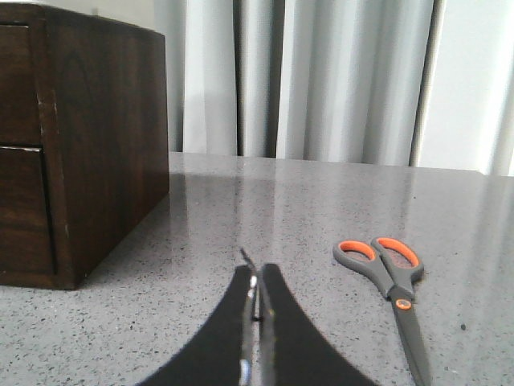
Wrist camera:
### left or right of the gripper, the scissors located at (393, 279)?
right

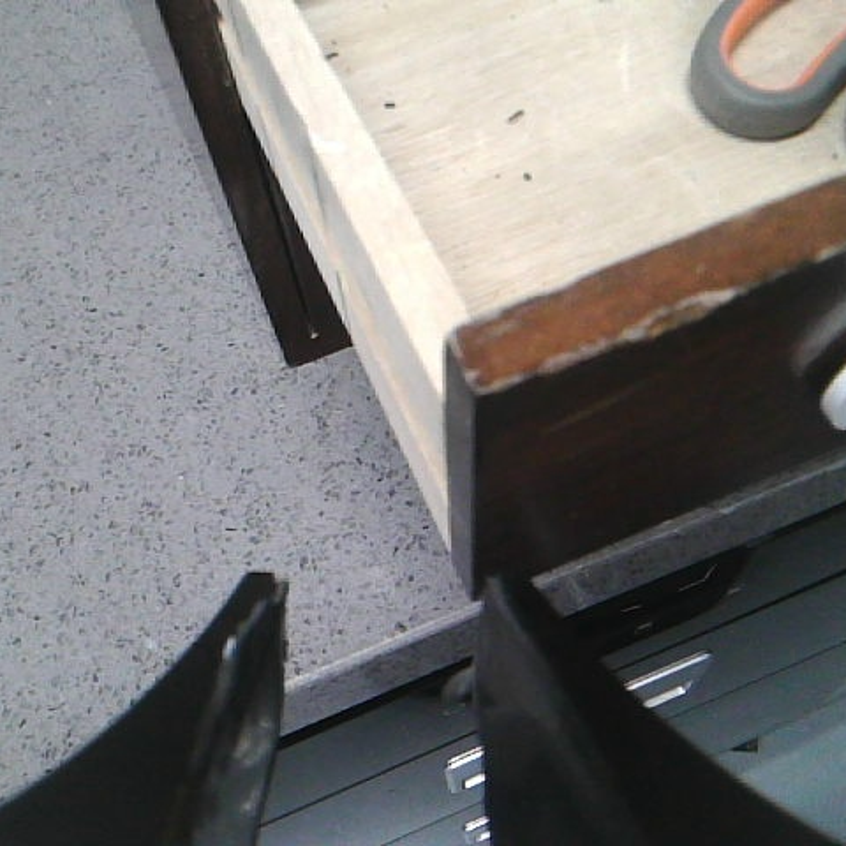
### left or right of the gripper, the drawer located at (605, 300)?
right

